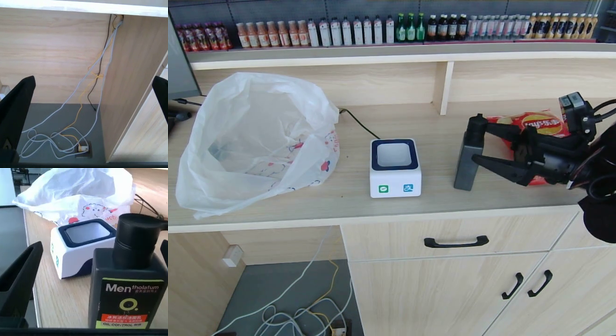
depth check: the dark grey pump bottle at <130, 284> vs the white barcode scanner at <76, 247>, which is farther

white barcode scanner

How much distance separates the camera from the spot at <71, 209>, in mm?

400

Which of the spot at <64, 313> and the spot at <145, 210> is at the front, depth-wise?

spot at <64, 313>

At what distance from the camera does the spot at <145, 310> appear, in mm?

134

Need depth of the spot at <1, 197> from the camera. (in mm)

2967

